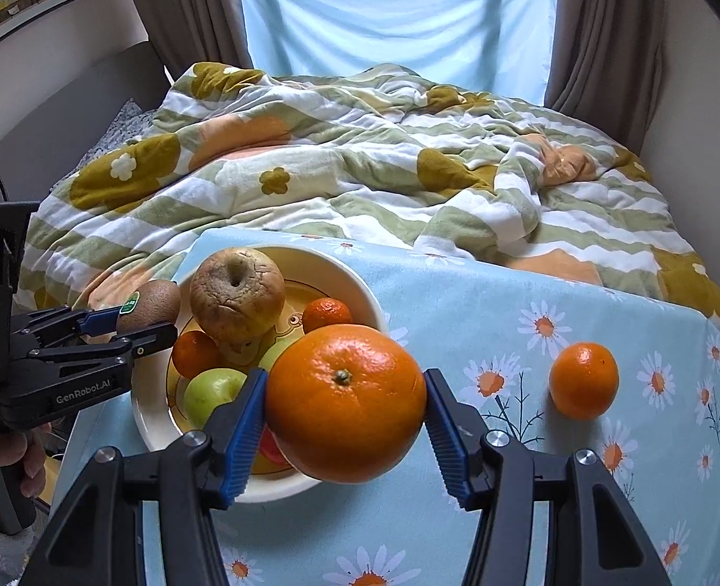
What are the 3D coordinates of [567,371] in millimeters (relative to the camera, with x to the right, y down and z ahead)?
(144, 53, 182)

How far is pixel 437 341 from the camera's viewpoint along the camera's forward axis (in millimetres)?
243

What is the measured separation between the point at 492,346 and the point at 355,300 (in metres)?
0.115

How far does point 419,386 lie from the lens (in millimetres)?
101

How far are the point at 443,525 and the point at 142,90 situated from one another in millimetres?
1632

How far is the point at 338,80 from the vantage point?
3.148 ft

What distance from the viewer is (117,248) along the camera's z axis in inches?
22.34

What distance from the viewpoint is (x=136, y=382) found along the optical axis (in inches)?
7.62

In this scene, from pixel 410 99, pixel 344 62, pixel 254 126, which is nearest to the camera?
pixel 254 126

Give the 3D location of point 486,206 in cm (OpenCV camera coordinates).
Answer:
(20.9, -14.2, 48.4)

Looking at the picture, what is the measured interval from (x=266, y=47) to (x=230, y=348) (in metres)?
1.491

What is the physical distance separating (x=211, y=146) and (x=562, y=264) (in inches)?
31.41

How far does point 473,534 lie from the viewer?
0.158 m

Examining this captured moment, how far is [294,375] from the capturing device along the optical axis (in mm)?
98

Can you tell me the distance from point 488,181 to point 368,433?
2.152 ft

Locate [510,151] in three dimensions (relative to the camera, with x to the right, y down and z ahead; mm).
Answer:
(345, -318, 617)

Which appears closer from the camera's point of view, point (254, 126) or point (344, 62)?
point (254, 126)

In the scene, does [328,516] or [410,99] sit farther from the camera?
[410,99]

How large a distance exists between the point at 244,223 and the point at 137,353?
1.687 ft

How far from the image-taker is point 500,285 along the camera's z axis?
0.269 meters

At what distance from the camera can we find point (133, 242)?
1.911ft

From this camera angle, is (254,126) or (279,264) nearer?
(279,264)

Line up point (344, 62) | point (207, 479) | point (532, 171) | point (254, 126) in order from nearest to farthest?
point (207, 479), point (532, 171), point (254, 126), point (344, 62)
